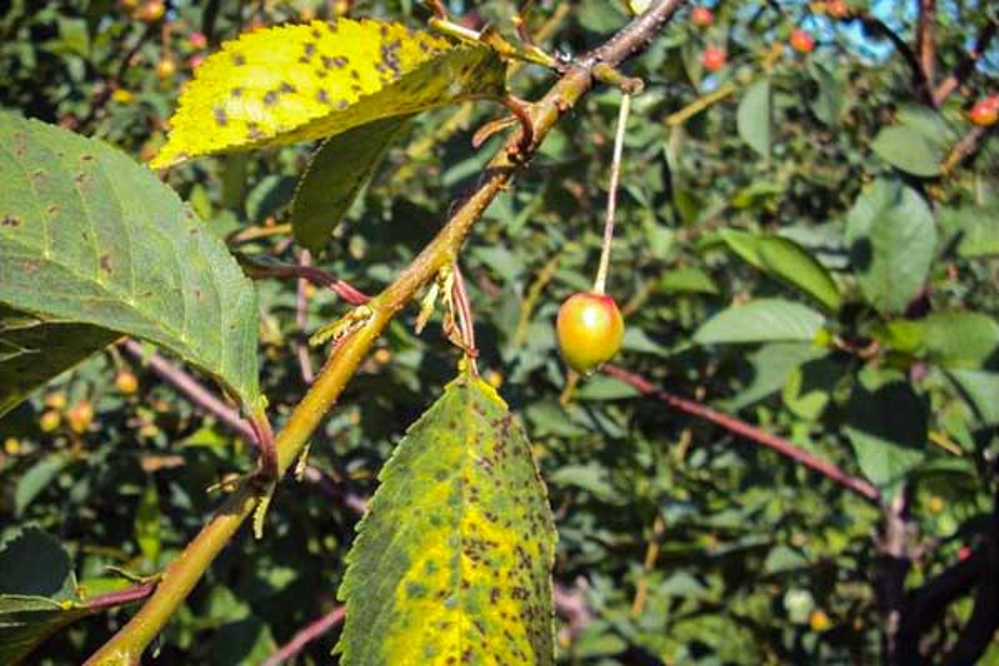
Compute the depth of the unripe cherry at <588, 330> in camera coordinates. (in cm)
Close to 32.4 centimetres.

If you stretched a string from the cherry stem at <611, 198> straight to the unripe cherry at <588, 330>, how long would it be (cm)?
About 2.9 centimetres apart.

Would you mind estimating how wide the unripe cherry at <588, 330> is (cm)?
Approximately 1.3 centimetres.

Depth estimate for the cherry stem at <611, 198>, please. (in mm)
It's 308 millimetres away.

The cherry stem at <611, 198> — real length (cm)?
3.7 centimetres or so.

